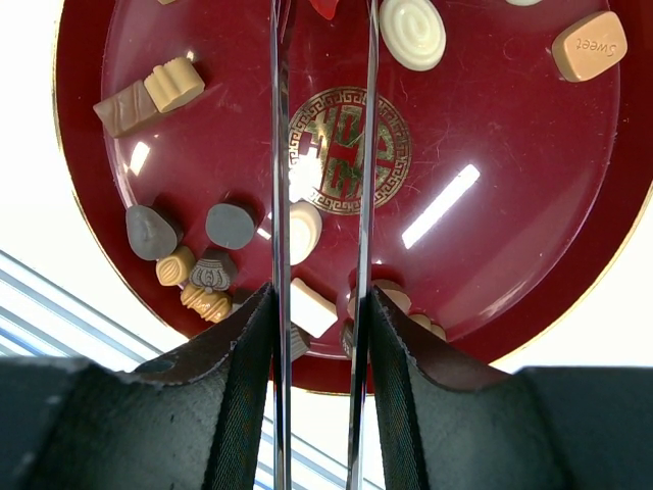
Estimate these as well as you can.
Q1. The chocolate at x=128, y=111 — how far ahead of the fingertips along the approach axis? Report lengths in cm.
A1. About 10.2 cm.

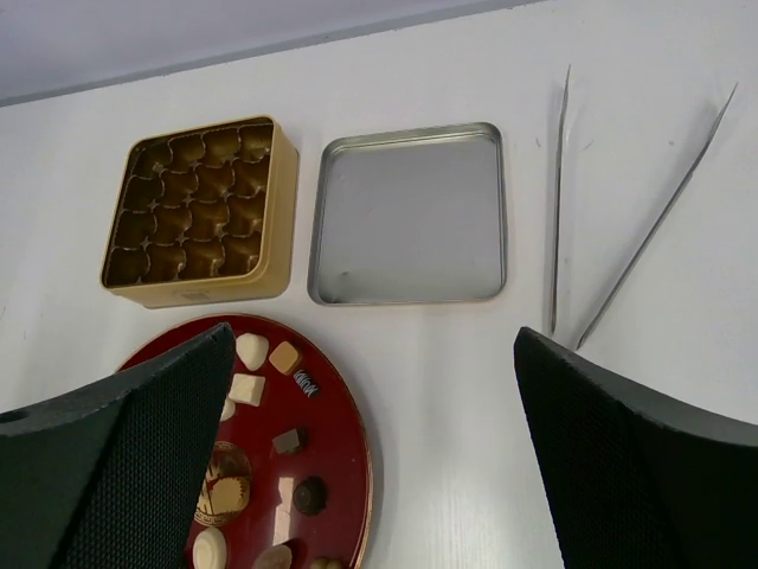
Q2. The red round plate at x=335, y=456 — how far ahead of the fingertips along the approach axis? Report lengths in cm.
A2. About 5.6 cm.

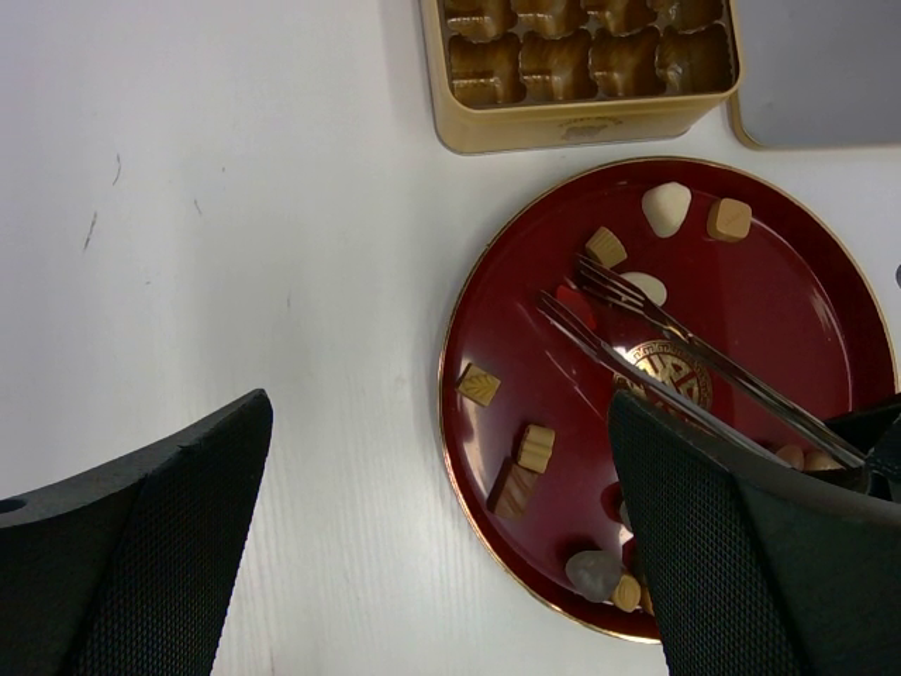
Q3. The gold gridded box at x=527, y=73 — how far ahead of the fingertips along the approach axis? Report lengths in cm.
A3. About 27.7 cm.

